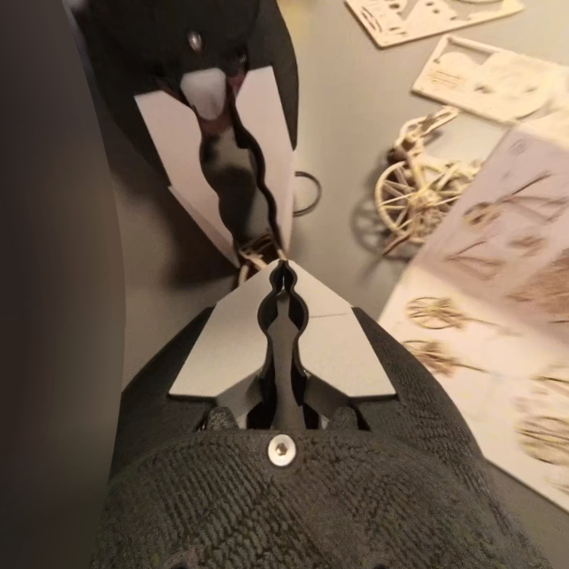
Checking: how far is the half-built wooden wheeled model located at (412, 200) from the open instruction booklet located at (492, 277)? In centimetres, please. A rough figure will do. 7 centimetres
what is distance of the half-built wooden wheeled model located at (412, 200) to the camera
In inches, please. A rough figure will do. 7 inches
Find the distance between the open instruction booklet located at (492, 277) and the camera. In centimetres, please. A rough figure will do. 16 centimetres
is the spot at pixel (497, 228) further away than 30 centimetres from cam no
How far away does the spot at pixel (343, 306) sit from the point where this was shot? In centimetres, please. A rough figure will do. 10 centimetres
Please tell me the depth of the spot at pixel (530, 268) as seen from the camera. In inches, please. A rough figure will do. 6 inches
